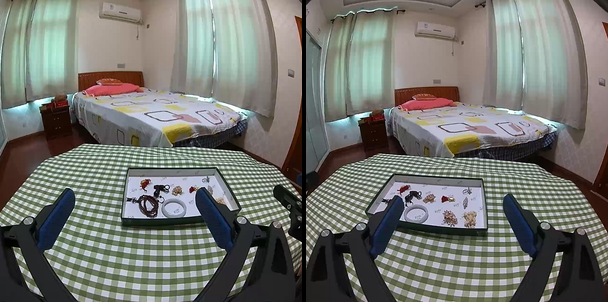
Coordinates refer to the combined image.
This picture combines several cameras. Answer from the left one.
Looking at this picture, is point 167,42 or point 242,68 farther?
point 167,42

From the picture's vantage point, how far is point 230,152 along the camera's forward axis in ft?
2.47

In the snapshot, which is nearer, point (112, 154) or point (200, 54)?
point (112, 154)

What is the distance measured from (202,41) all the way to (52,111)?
2383mm

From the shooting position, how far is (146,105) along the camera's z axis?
1293 mm

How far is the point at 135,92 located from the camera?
2315mm

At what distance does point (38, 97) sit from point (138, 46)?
2.21m

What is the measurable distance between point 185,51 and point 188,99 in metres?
0.84

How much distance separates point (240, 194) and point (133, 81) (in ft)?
9.53

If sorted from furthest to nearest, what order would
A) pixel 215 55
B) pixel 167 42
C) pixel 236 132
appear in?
pixel 167 42 > pixel 215 55 > pixel 236 132

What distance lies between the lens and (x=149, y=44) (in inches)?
95.01

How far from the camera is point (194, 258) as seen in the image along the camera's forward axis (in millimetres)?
254

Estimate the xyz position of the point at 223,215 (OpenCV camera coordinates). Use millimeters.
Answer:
(47, 41, 79)

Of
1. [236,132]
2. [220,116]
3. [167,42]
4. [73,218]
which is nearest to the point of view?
[73,218]

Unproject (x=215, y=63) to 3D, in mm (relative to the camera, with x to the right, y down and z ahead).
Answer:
(925, -1188, 1637)

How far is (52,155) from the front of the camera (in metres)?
1.53

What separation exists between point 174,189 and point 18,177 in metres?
1.61

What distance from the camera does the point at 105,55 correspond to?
2245 millimetres

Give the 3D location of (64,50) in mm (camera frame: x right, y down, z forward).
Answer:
(-1355, -1642, 1643)

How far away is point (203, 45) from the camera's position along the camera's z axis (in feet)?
5.16

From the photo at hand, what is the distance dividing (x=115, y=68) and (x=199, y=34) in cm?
170.3

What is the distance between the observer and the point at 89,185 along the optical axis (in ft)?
1.48
